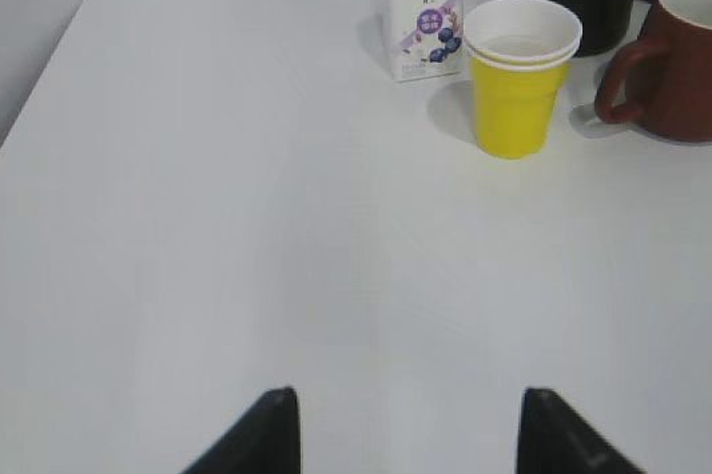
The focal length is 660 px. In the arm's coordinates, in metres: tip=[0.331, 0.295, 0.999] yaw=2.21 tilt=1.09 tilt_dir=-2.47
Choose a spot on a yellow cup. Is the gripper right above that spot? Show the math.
Yellow cup: pixel (516, 76)
Spot straight below the gripper: below the picture
Error right in the picture ≈ 0.062 m
Error up in the picture ≈ 0.283 m
Picture right, in the arm's axes = (cos(yaw), sin(yaw)) = (cos(2.21), sin(2.21)) = (-0.597, 0.803)
Picture up, in the arm's axes = (-sin(yaw), cos(yaw)) = (-0.803, -0.597)
Move = error right * picture right + error up * picture up = 0.062 * (-0.597, 0.803) + 0.283 * (-0.803, -0.597) = (-0.264, -0.119) m
Goal = tip + move = (0.331, 0.295) + (-0.264, -0.119) = (0.067, 0.176) m
Length of the move = sqrt((-0.264)^2 + (-0.119)^2) = 0.290 m
Lined up (within 0.02 m)? 0.290 >= 0.02, so no
